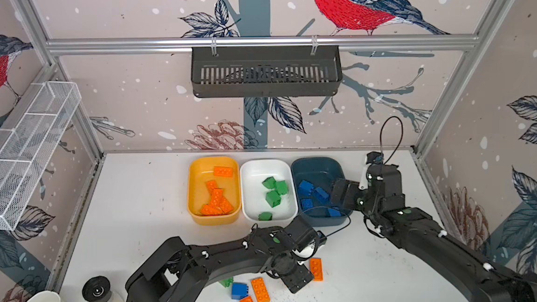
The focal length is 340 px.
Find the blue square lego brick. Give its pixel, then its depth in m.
(304, 186), 1.093 m
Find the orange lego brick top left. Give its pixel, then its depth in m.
(212, 208), 1.063 m
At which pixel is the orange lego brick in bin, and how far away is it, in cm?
(219, 171), 115.5 cm
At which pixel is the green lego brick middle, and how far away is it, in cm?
(282, 186), 109.6 cm
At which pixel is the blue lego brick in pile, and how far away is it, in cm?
(237, 288), 89.5 cm
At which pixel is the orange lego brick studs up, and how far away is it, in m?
(260, 289), 0.885 m
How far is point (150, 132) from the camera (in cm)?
122.5
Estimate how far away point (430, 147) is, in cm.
123.0
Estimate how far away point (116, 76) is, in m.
1.045
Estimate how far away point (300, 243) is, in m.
0.729
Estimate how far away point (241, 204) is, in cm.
100.2
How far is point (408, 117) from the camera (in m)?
1.177
